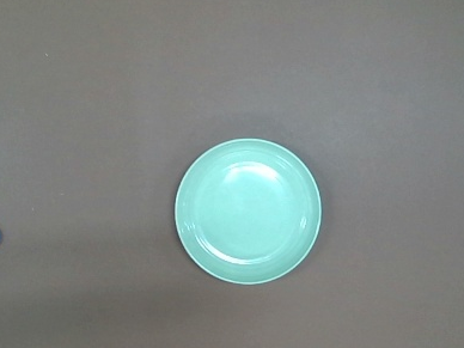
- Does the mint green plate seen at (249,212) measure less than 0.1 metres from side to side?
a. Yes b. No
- b.
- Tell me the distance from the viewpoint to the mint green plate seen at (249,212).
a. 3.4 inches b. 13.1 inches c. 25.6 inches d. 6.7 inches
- c.
